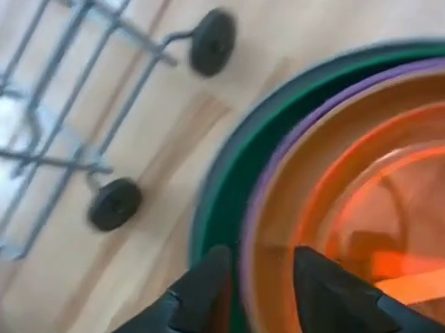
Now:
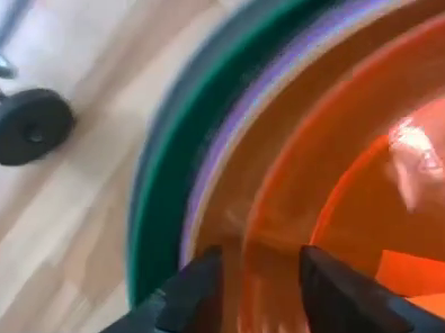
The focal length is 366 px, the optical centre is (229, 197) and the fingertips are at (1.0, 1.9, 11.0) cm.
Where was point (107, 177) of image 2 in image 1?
[167, 234]
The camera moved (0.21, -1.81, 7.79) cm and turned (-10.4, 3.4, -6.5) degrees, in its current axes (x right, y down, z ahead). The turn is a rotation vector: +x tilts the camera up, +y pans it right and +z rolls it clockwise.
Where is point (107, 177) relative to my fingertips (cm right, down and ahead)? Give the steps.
In image 1: (167, 234)
Lens distortion: small
Without the rotation = (167, 234) rotated by (10.4, -3.4, 6.5) degrees = (144, 159)
Disparity in x = 144 - 107 = 37 px
Pixels from centre = 144 - 229 = -85 px
Depth = (focal length × move right - pixels from centre × move ahead) / disparity = (366 × 0.21 - (-85) × 7.79) / 37 = (76.86 - (-662.15)) / 37 = 739.01 / 37 = 20.0 cm
Right of the camera = (x - centre x) × depth / focal length = (107 - 229) × 20.0 / 366 = -6.7 cm
Down from the camera = (y - centre y) × depth / focal length = (177 - 197) × 20.0 / 366 = -1.1 cm
From the fingertips = (right, down, depth) - fingertips = (-6.7, -1.1, 20.0) - (1.0, 1.9, 11.0) = (-7.7, -3.0, 9.0) cm
Would the fingertips close on that exact spot? no
